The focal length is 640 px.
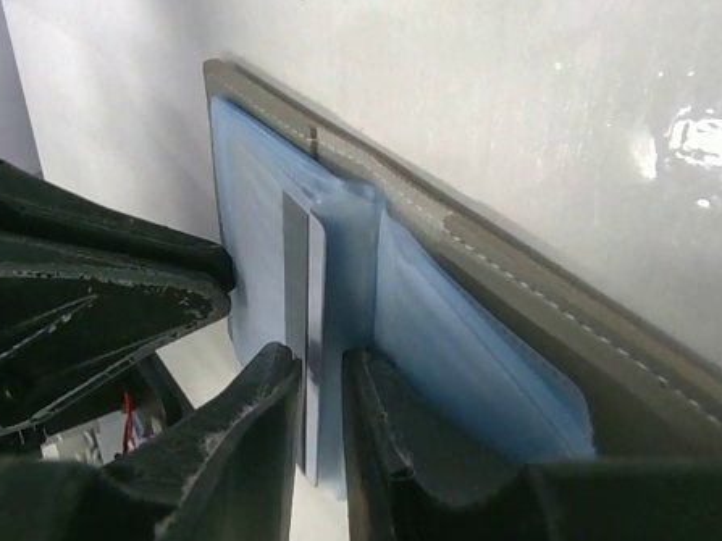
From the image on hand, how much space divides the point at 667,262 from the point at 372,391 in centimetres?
4.9

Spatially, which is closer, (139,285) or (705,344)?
(705,344)

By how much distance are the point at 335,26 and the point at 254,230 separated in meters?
0.059

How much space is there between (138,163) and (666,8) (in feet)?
0.792

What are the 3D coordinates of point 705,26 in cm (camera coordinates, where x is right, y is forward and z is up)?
(4.1, 7.6, 2.9)

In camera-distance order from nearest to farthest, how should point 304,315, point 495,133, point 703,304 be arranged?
point 703,304 < point 495,133 < point 304,315

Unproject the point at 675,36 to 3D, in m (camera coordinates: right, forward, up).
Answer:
(0.039, 0.079, 0.029)

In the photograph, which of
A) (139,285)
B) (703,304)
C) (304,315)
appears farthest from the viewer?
(139,285)

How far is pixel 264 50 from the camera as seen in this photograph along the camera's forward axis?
158 mm

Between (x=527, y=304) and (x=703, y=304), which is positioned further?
(x=527, y=304)

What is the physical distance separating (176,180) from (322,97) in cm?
11.4

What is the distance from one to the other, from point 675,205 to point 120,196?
293 mm

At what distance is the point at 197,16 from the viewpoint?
0.601ft

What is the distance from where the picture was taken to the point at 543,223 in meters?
0.103

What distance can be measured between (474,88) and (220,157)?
0.094m

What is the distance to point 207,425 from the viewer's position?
3.49 inches

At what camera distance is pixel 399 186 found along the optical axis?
12.5cm

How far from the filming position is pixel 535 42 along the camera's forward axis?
9.5 cm

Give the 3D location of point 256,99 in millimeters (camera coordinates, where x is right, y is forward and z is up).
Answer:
(-27, 160, 44)

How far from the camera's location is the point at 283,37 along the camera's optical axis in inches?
5.85

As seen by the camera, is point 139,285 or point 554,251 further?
point 139,285

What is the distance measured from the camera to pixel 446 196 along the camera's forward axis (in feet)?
0.392

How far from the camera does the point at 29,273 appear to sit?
0.530 ft
